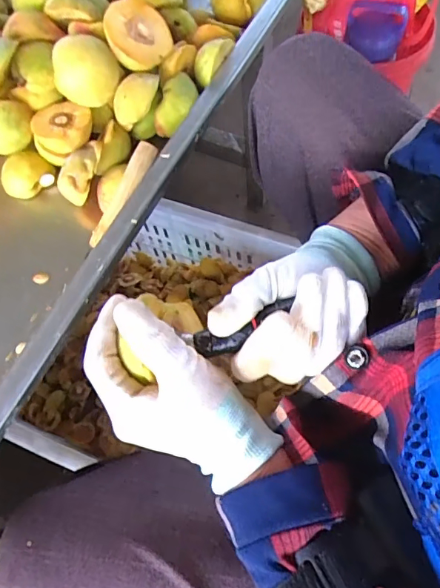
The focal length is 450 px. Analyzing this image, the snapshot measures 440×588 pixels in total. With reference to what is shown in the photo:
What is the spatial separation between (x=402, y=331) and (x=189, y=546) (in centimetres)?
21.2

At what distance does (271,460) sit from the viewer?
0.278m

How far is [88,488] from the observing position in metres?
0.375

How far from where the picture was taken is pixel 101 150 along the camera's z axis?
46.0 cm

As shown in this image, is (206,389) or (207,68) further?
(207,68)

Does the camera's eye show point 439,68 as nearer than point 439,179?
No

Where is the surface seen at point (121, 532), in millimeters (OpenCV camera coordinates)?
(-72, 174, 330)

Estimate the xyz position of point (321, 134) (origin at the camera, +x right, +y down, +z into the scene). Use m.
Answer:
(0.091, -0.142, 0.401)

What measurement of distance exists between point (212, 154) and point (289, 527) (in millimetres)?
735

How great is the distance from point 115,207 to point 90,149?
0.240ft

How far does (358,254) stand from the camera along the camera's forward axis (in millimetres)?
332

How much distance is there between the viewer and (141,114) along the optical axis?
1.483 feet

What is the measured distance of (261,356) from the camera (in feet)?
0.924

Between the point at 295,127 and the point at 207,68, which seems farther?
the point at 207,68

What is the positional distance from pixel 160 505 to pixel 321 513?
0.470 ft

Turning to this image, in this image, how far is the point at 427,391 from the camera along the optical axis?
213 mm

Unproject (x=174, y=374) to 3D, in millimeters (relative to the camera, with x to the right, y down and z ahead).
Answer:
(-27, 48, 273)

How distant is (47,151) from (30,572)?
37.9 cm

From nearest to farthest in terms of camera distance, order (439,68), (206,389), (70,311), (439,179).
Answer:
(206,389)
(439,179)
(70,311)
(439,68)

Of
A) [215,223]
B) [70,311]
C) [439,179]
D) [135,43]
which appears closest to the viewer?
[439,179]

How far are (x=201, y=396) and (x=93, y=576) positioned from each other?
15.9 centimetres

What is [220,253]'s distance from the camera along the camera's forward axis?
26.30 inches

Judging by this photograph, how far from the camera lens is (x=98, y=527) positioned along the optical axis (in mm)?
335
